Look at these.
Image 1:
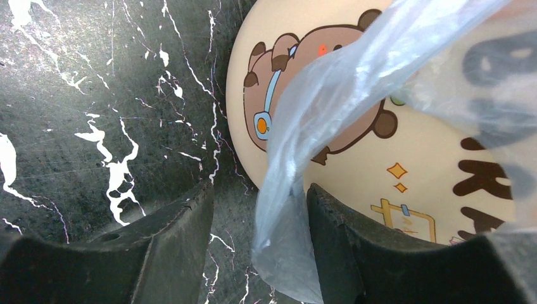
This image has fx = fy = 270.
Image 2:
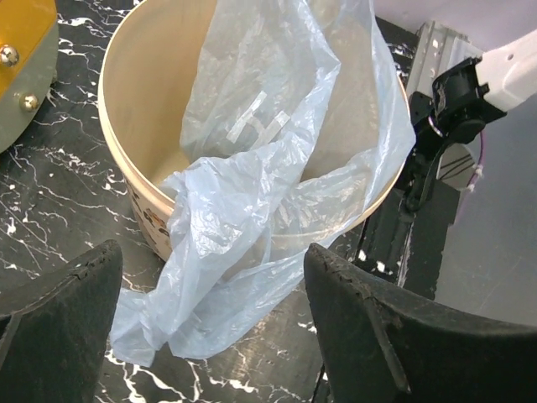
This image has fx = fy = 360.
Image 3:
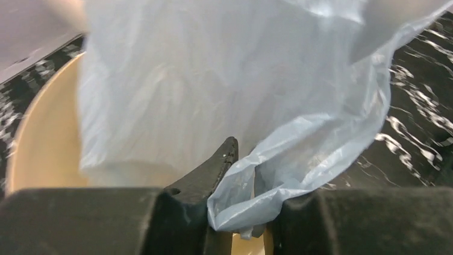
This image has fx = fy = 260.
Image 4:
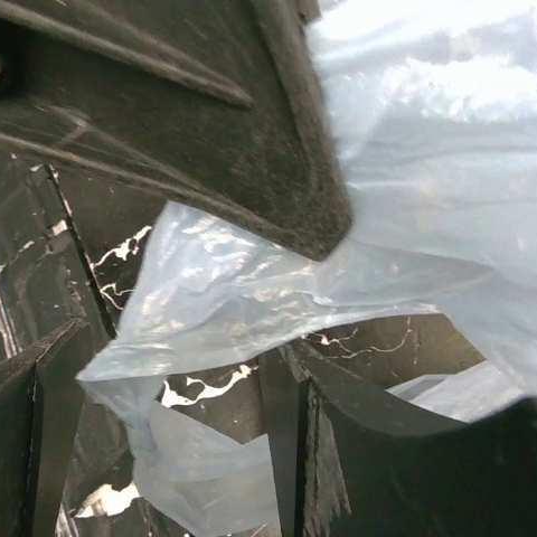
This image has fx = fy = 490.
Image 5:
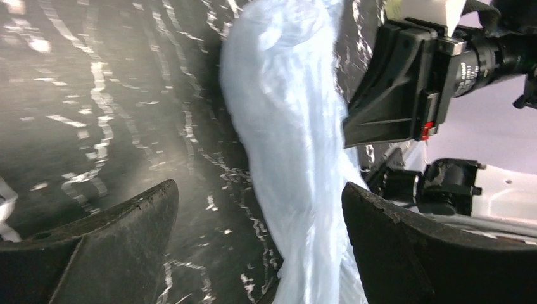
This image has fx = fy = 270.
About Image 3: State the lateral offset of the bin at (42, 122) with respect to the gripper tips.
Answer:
0.179 m to the left
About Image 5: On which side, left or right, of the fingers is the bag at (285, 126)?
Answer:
right
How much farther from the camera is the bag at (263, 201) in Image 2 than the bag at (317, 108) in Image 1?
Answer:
0.075 m
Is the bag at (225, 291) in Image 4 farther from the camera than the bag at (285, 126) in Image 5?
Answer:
no
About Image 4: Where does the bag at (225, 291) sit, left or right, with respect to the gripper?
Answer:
right
